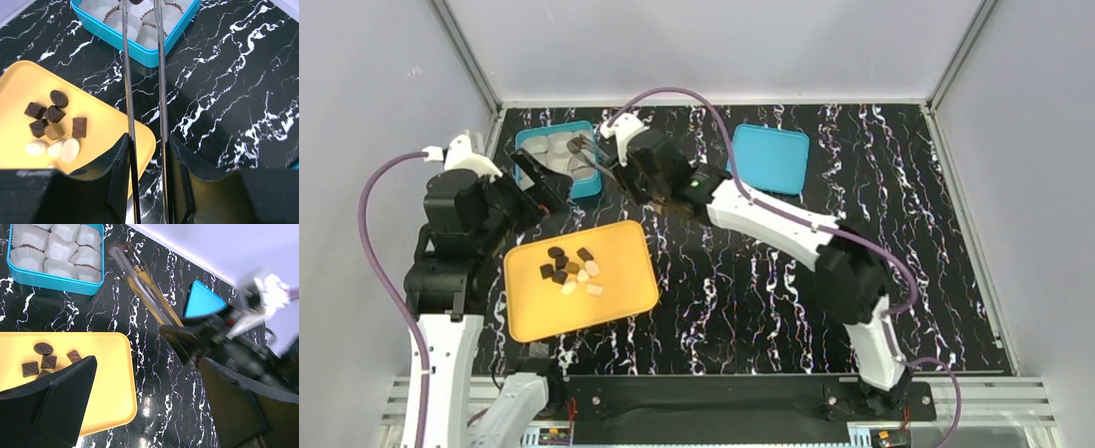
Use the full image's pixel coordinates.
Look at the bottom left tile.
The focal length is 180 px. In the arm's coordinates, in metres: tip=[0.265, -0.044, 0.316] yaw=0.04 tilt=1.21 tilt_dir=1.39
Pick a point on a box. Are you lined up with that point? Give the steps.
Box: pixel (51, 283)
Where the gripper would land if lowered straight down: (77, 379)
Error right in the image ≈ -0.085 m
Error up in the image ≈ 0.200 m
Image right, in the arm's axes = (cos(yaw), sin(yaw)) = (cos(0.04), sin(0.04)) = (0.999, 0.040)
Image up, in the arm's axes = (-sin(yaw), cos(yaw)) = (-0.040, 0.999)
Move = error right × image right + error up × image up = -0.085 × (0.999, 0.040) + 0.200 × (-0.040, 0.999) = (-0.093, 0.196) m
Goal = tip + move = (0.265, -0.044) + (-0.093, 0.196) = (0.172, 0.152) m
Length of the move = √((-0.093)² + 0.196²) = 0.217 m
Lined up (within 0.02 m)? 0.217 ≥ 0.02, so no
